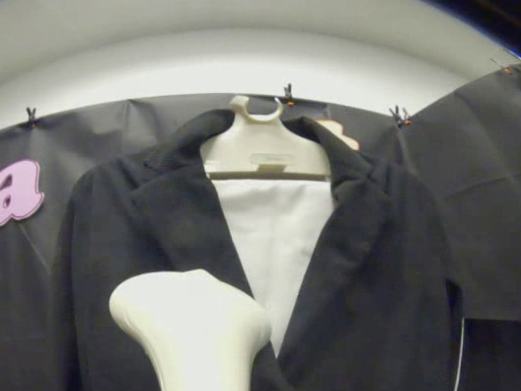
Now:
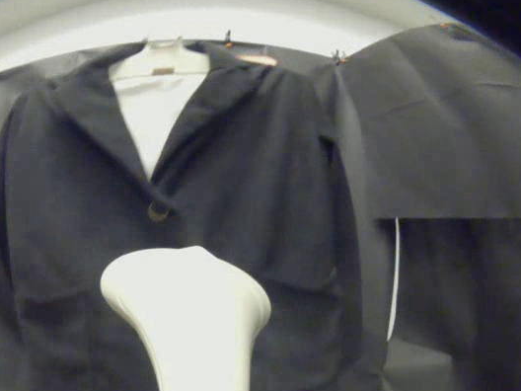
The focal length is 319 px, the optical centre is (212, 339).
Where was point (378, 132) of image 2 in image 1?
[449, 217]
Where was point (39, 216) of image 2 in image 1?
[135, 387]
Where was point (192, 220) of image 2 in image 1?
out of view
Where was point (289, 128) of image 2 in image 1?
[421, 268]
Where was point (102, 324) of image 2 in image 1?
out of view
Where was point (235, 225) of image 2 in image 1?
out of view
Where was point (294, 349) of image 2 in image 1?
out of view
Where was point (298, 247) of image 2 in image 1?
out of view
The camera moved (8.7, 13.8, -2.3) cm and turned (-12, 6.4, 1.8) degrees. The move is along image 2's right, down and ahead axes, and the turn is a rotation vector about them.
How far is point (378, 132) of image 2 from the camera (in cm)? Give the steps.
Same point in image 1: (449, 217)
Lens distortion: too large to triangulate
Depth ≈ 57.2 cm
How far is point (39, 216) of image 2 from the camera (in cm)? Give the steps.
Same point in image 1: (135, 387)
Lens distortion: too large to triangulate
Depth ≈ 26.6 cm
